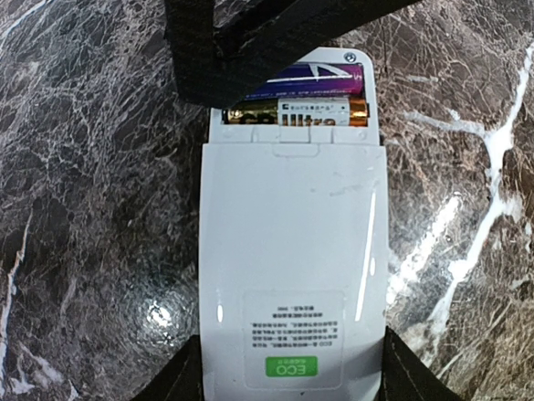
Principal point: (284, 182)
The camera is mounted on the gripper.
What translation, in inches, carries the fingertip point onto the purple battery? Express it along the camera axes: x right, y down, z forward.
(0.1, -3.4, 0.0)
In inches, what are the coordinates of the small green sticker in a camera-aligned frame (x right, y down, z forward) whose origin is the gripper's fingertip point?
(-0.2, -0.1, -0.5)
